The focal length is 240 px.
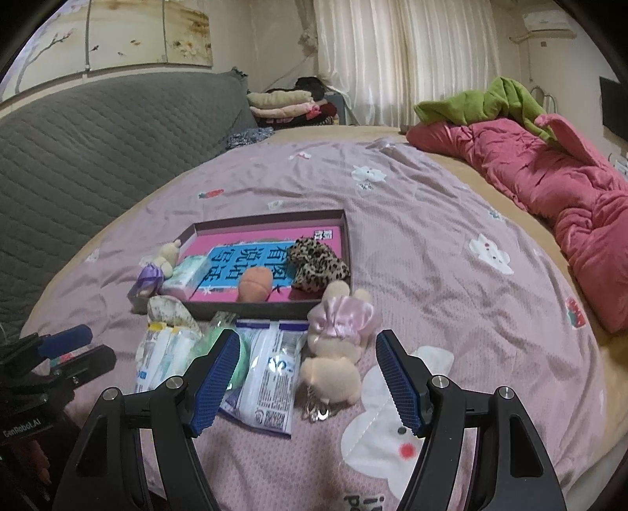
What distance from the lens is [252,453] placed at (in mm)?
150

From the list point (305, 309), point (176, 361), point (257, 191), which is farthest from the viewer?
point (257, 191)

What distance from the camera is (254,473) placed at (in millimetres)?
136

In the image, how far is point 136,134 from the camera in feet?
2.14

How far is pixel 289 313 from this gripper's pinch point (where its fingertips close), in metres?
0.11

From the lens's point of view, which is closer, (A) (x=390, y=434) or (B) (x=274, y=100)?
(A) (x=390, y=434)

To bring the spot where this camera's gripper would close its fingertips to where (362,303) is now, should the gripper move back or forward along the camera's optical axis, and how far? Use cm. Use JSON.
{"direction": "forward", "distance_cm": 7.5}

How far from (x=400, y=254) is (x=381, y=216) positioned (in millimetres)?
111

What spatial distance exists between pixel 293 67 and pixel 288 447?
3033 mm

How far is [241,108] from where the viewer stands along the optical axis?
1.41 metres

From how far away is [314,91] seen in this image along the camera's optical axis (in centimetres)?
203.7

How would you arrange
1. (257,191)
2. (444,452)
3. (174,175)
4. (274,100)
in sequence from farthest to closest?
(274,100)
(174,175)
(257,191)
(444,452)

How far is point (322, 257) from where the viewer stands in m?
0.28

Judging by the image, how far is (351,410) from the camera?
0.18 m

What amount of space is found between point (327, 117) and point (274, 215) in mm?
1751

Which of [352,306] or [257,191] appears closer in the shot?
[352,306]

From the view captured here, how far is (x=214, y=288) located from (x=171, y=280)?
6.2 centimetres

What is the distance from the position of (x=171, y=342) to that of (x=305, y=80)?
2887 mm

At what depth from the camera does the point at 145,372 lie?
7.53 inches

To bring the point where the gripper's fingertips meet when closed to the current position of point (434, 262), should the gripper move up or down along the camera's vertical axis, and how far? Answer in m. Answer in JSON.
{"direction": "up", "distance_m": 0.047}

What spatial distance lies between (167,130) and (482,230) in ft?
3.91

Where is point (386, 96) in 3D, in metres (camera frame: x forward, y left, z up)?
(2.078, -0.841, 1.906)

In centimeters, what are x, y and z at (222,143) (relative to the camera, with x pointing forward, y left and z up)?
(122.9, 51.3, 74.2)

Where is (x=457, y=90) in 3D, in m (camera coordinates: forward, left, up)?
(1.788, -1.678, 2.025)

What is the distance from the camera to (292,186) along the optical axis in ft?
1.88

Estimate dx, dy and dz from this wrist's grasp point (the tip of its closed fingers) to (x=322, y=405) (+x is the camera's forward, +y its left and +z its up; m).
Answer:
(0.049, -0.010, -0.075)

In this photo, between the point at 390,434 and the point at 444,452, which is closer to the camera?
the point at 444,452
